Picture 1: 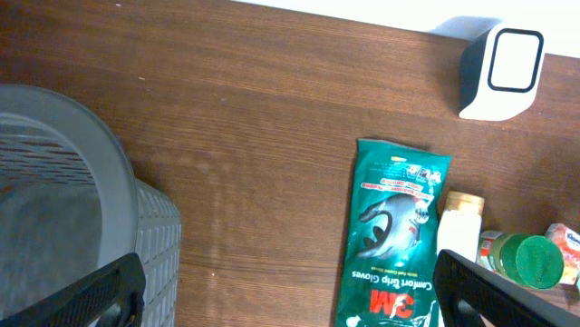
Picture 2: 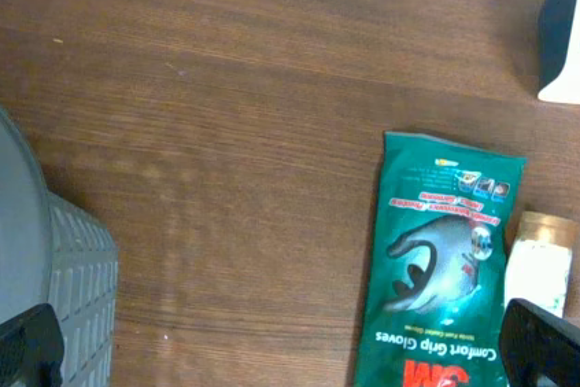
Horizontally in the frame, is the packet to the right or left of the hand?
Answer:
right
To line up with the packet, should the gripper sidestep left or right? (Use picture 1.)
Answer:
right
